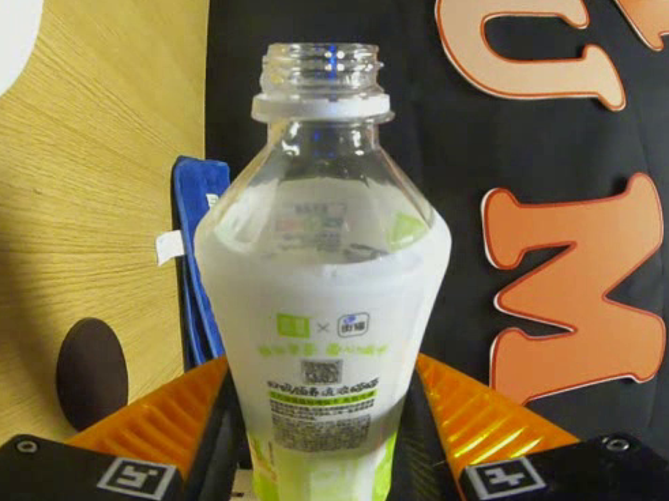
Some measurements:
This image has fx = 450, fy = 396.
Query: I'm trying to tell which is farther from the camera, pixel x=273, y=346 or pixel x=662, y=312. Use a full sentence.
Result: Of the pair pixel x=273, y=346 and pixel x=662, y=312, the one farther out is pixel x=662, y=312.
Query: Pixel x=646, y=85 and pixel x=235, y=315: which of them is farther from the lens? Use a full sentence.
Result: Measured from the camera, the farther of pixel x=646, y=85 and pixel x=235, y=315 is pixel x=646, y=85.
Query: Estimate the camera's range to pixel x=564, y=166. Tell me briefly.
Result: The camera is separated from pixel x=564, y=166 by 51.6 cm.
Query: What is the distance between the camera and pixel x=469, y=266? Tell me briefly.
Result: The camera is separated from pixel x=469, y=266 by 51.1 cm.
Query: what depth is pixel x=259, y=42 at
Tell me briefly.
Result: Pixel x=259, y=42 appears at a camera distance of 54.2 cm.
Query: Can you measure pixel x=469, y=266 to pixel x=646, y=85? Use a full sentence.
Result: The vector from pixel x=469, y=266 to pixel x=646, y=85 has a length of 46.1 cm.
Query: Roughly how far is pixel x=564, y=166 from pixel x=662, y=312 in the actual scene? Use a full sentence.
Result: The direct distance between pixel x=564, y=166 and pixel x=662, y=312 works out to 29.2 cm.
